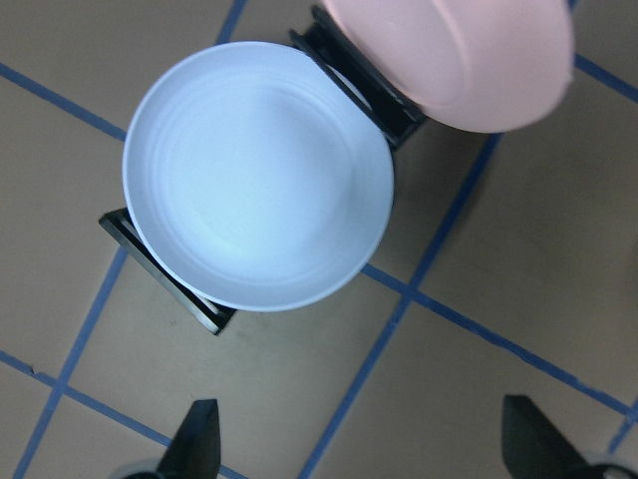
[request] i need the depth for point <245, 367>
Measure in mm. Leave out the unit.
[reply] 431
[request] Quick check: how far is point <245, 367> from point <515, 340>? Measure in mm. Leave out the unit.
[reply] 251
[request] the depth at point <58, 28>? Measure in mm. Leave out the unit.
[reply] 384
